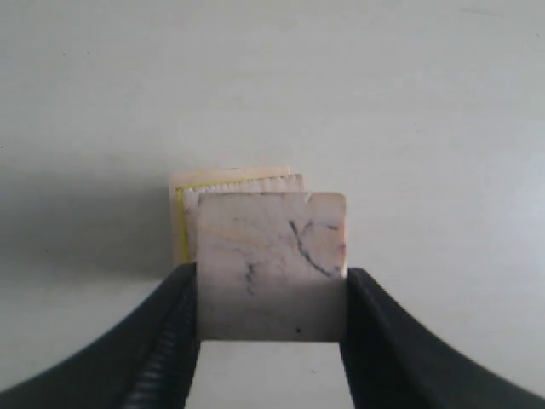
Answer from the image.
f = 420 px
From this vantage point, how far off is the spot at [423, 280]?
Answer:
372 mm.
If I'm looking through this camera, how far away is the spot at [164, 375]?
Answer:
82 mm.
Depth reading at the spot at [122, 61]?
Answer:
353 mm.
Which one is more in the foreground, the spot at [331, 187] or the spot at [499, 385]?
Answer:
The spot at [499, 385].
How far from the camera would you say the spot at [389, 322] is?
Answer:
85 mm.
